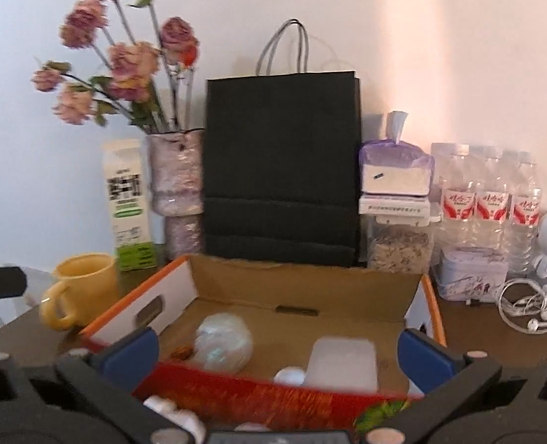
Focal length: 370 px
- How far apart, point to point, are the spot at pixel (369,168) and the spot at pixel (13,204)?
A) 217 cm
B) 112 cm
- B) 112 cm
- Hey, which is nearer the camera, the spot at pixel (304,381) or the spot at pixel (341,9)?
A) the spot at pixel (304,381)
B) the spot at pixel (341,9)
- A) the spot at pixel (304,381)
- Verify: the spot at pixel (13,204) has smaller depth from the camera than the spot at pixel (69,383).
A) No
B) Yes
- A) No
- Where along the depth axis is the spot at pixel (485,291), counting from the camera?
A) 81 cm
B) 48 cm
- B) 48 cm
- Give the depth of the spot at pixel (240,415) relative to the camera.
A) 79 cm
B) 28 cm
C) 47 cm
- B) 28 cm
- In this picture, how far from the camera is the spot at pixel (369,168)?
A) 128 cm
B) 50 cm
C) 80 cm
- B) 50 cm
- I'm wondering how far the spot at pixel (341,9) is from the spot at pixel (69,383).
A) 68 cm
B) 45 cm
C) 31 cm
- A) 68 cm
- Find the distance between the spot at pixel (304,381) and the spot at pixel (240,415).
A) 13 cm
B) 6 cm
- B) 6 cm
